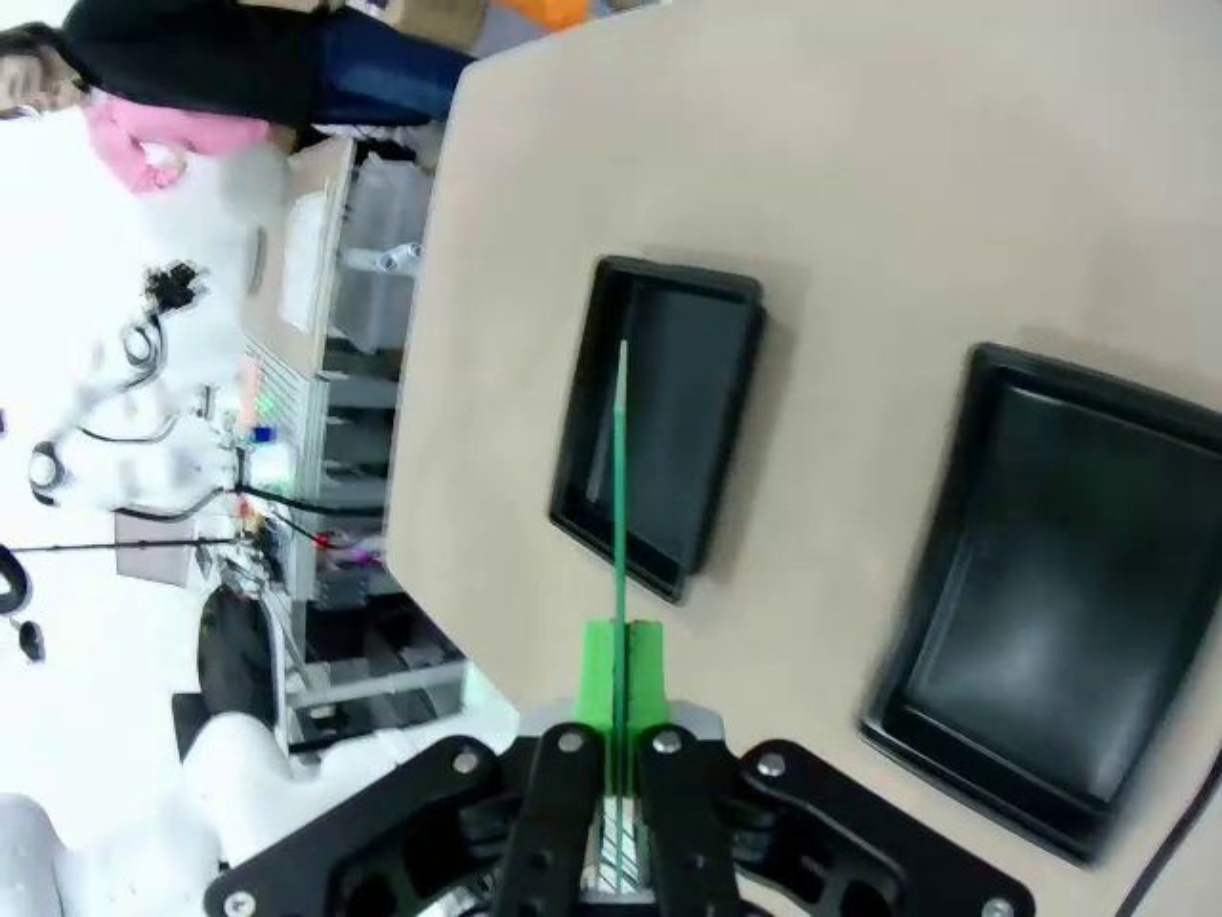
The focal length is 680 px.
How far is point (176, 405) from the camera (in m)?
2.131
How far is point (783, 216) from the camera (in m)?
0.362
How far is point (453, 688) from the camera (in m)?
2.671
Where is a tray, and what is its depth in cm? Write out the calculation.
Pixel: (690, 319)
Edge pixels: (628, 547), (685, 268)
Apparent size = √((685 − 628)² + (547 − 268)²) = 285 px
Actual size ≈ 18.4 cm
Distance = focal length × actual size / apparent size = 680 × 18.4 / 285 = 43.9 cm
